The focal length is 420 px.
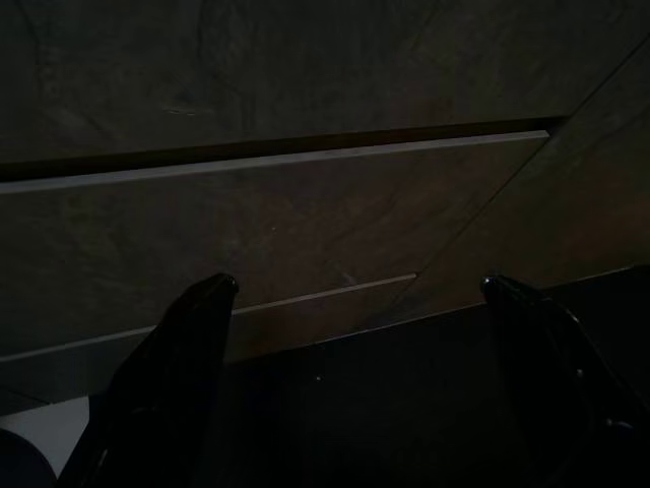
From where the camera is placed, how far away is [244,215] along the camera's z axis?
29.0 centimetres

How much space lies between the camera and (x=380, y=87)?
8.52 inches

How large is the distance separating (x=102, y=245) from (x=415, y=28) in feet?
0.763

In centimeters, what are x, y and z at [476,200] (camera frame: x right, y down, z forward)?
(13.5, -3.3, 38.0)

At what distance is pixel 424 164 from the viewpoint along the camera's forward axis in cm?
29.7

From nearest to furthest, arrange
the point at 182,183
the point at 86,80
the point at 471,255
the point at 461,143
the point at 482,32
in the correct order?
the point at 86,80 → the point at 482,32 → the point at 182,183 → the point at 461,143 → the point at 471,255

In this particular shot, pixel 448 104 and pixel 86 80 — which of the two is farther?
pixel 448 104

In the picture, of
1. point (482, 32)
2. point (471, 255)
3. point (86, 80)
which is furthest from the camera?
point (471, 255)

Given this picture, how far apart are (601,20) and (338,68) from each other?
0.488 feet

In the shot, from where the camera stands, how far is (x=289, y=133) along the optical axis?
227mm

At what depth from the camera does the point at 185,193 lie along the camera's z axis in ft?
0.821

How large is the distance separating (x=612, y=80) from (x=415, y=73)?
157mm

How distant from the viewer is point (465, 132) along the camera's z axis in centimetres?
28.4

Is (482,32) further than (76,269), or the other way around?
(76,269)

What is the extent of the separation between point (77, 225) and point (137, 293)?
116 mm

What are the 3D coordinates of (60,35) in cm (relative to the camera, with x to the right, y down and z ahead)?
(-9.6, -7.2, 14.8)

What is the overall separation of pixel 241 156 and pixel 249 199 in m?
0.044

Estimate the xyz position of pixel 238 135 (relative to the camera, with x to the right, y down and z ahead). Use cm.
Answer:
(-4.7, -5.3, 21.8)

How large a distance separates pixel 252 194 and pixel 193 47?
4.52 inches

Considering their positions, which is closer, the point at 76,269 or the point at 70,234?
the point at 70,234

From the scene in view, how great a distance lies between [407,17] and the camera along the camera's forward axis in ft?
0.602

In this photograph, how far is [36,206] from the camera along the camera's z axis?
0.226m

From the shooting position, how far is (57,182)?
0.216 metres
